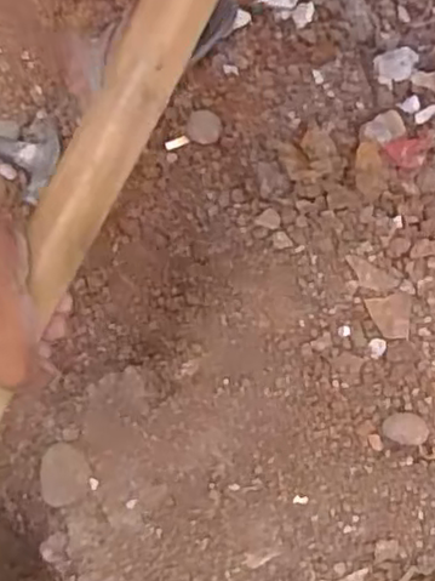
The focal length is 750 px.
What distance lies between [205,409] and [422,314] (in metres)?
0.24

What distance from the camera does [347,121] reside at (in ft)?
2.84

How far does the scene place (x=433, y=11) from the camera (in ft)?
3.00

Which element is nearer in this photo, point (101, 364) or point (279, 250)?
point (101, 364)

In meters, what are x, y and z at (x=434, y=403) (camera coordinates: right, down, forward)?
(0.213, 0.110, 0.715)

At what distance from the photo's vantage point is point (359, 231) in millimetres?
805

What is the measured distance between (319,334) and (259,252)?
0.11m

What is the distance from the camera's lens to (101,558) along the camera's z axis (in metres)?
0.66

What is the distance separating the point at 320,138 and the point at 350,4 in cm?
18.6

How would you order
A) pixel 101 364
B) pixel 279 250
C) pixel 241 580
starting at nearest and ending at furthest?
pixel 241 580 < pixel 101 364 < pixel 279 250

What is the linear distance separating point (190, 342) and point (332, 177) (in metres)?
0.25

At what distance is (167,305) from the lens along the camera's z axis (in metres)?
0.78

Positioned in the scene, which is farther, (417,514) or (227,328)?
(227,328)

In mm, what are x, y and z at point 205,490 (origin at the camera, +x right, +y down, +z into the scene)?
(-12, 184, 683)

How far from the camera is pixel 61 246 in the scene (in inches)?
18.32

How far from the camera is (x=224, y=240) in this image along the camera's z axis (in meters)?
0.84

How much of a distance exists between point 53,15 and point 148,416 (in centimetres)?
50.9

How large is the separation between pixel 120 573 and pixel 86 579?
0.03m

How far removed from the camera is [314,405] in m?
0.73

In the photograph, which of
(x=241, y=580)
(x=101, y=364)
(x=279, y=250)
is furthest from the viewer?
(x=279, y=250)

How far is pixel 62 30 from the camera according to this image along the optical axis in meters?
0.94

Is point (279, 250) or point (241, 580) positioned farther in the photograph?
point (279, 250)

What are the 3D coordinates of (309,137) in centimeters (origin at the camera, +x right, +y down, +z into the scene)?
(10.4, -16.6, 86.0)
